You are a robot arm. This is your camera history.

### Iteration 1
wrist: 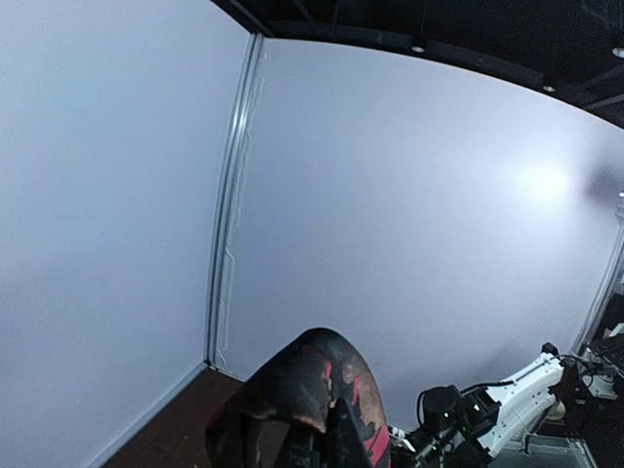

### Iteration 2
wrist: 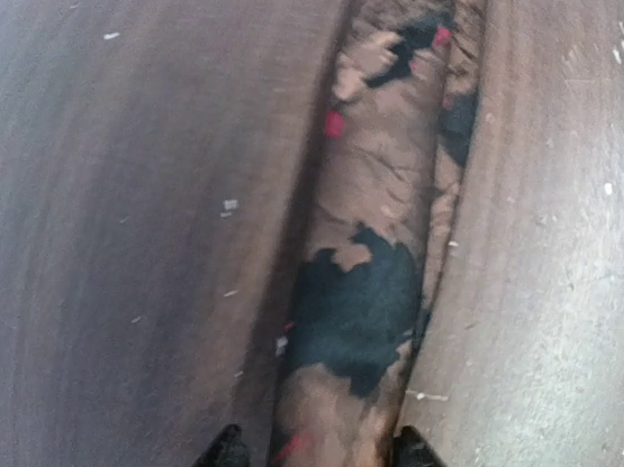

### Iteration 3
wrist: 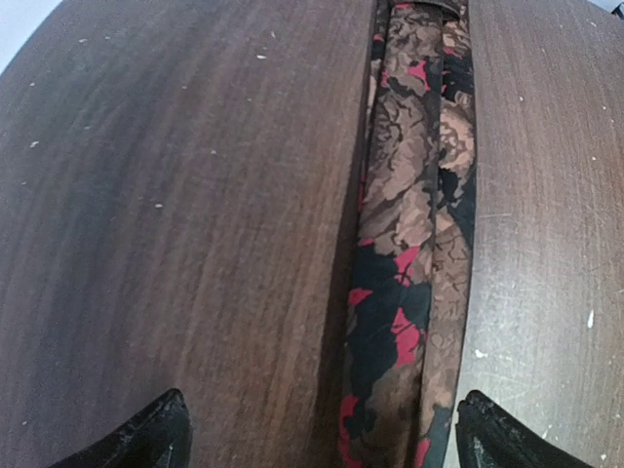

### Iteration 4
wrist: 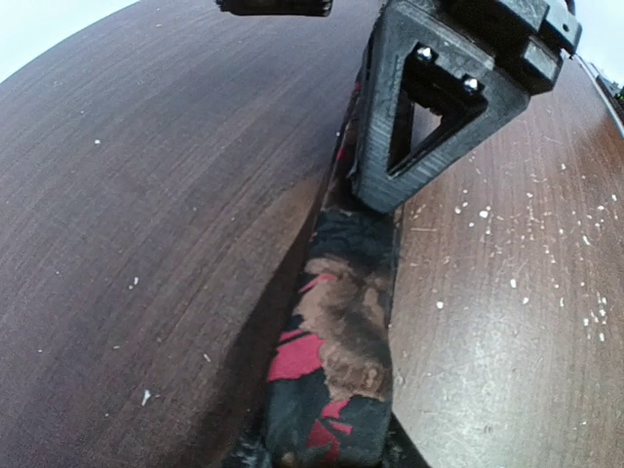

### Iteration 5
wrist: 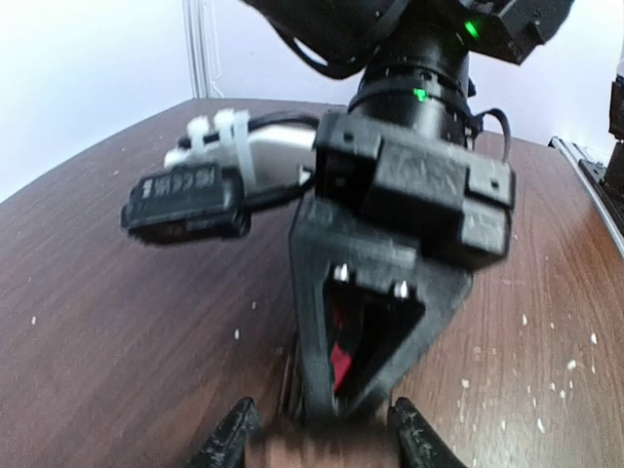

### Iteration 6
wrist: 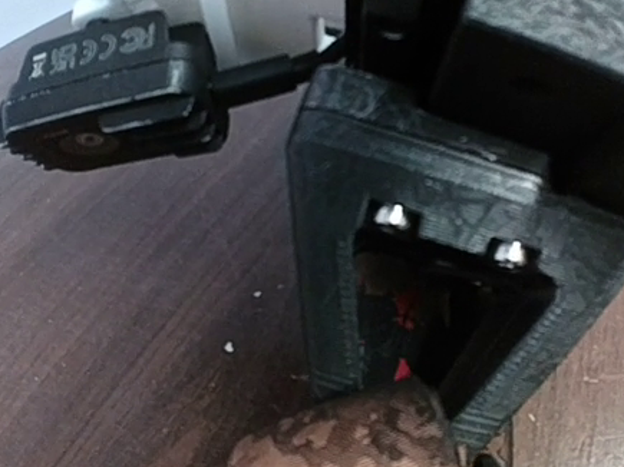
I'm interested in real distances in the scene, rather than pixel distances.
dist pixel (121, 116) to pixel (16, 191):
0.161 m
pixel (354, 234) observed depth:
0.079 m
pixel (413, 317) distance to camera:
0.105 m
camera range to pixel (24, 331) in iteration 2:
0.139 m
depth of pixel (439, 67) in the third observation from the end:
0.104 m
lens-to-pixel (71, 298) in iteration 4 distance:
0.112 m
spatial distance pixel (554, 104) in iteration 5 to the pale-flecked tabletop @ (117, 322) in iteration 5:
0.651 m
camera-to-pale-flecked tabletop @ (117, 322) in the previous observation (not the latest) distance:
0.168 m
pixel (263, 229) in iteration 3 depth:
0.141 m
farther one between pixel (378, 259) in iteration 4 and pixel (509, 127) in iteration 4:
pixel (509, 127) in iteration 4
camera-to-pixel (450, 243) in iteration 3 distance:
0.128 m
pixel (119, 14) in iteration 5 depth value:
0.410 m
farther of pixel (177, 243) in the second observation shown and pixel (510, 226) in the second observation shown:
pixel (177, 243) in the second observation shown
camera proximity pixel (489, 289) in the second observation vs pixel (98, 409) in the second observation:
pixel (489, 289) in the second observation
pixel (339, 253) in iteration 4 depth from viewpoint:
0.111 m
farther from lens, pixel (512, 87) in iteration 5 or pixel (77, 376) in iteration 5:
pixel (512, 87) in iteration 5
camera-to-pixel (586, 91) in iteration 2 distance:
0.101 m
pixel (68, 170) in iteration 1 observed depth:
0.371 m
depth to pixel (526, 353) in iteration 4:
0.114 m
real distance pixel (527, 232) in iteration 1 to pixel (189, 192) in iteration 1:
0.790 m
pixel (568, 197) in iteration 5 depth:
0.289 m
